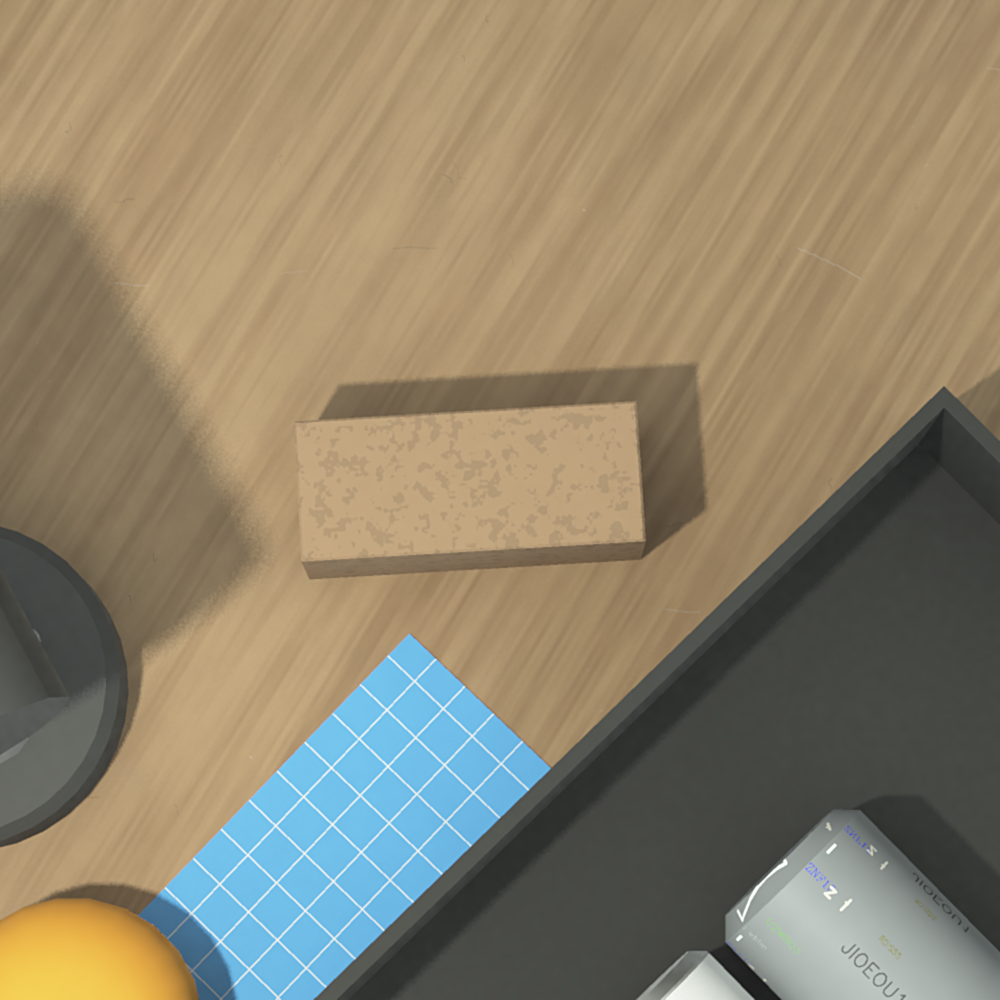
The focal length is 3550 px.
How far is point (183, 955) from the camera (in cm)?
118.2
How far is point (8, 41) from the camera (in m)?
1.23
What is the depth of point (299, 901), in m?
1.19
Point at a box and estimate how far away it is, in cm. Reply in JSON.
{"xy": [469, 490], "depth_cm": 115.5}
